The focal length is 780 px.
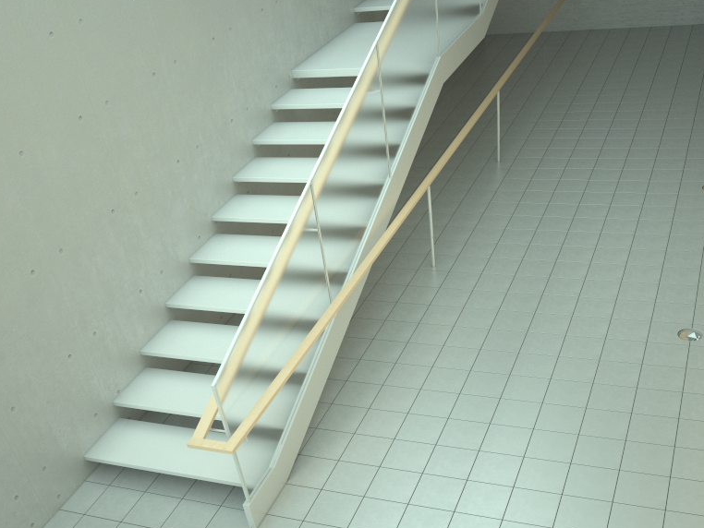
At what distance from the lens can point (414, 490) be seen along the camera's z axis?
205 inches

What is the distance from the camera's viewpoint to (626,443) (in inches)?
211

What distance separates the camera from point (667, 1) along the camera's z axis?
47.1 feet

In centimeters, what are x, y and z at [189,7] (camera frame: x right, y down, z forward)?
(-129, -195, 712)

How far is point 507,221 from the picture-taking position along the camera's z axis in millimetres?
8789

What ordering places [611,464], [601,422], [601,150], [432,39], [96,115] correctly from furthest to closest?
[601,150]
[432,39]
[96,115]
[601,422]
[611,464]

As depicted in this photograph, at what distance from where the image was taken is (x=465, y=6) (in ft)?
29.1

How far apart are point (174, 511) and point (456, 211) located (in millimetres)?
5074

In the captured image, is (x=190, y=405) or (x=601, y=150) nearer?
(x=190, y=405)

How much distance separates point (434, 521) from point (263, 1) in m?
5.34

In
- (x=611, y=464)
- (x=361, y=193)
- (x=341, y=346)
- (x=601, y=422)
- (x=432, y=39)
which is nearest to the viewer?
(x=611, y=464)

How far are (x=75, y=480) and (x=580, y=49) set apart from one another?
36.8 feet

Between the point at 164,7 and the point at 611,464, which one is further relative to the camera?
the point at 164,7

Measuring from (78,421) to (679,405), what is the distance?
14.5 feet

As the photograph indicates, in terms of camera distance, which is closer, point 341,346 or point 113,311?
point 113,311

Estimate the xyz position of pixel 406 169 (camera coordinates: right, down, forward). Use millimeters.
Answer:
(488, -790, 7478)

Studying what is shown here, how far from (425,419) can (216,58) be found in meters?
3.66

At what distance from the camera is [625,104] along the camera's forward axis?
11.5m

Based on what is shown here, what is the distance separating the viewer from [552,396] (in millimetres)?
5947

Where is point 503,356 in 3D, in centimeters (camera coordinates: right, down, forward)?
(125, 75, 652)

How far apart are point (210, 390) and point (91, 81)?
7.39ft

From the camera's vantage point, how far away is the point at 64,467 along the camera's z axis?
5.58m

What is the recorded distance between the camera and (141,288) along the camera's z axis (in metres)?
6.47
